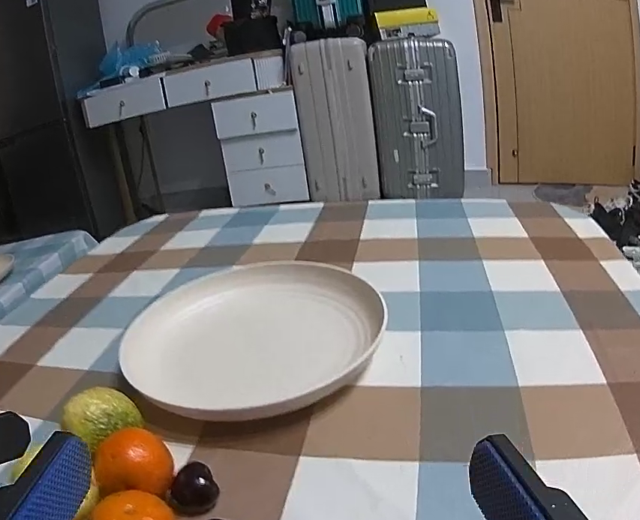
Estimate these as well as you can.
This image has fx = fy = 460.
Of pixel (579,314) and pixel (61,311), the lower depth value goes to pixel (579,314).
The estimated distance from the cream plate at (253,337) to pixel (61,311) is 10.5 inches.
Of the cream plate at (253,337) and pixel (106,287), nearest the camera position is the cream plate at (253,337).
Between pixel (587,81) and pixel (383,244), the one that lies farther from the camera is pixel (587,81).
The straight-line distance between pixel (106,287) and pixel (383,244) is 13.5 inches.
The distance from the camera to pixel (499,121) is 94.7 inches.
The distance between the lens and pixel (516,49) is 87.9 inches.
